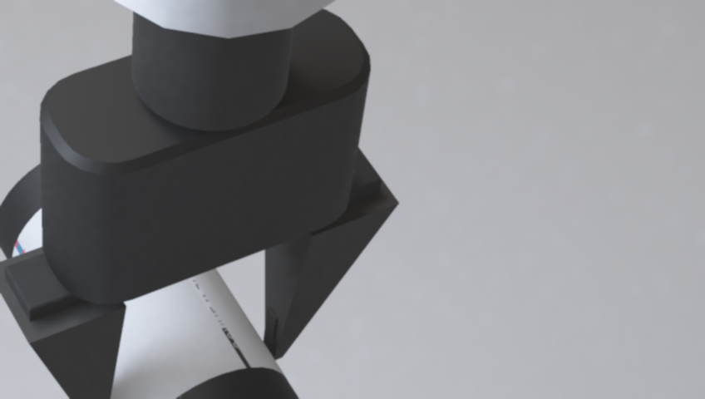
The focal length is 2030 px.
Give the 3D distance separating the spot at pixel column 613, row 72 and the spot at pixel column 115, row 376. Answer: 33 inches
Give the 3D distance separating the spot at pixel column 107, row 174 and the spot at pixel column 641, row 120. Answer: 34 inches
Give the 3D distance separating the spot at pixel column 324, row 241 and the spot at pixel column 313, row 377. Answer: 20 inches
With the spot at pixel column 363, row 327 as zero, what's the depth of the spot at pixel column 641, row 120? Answer: 8 inches
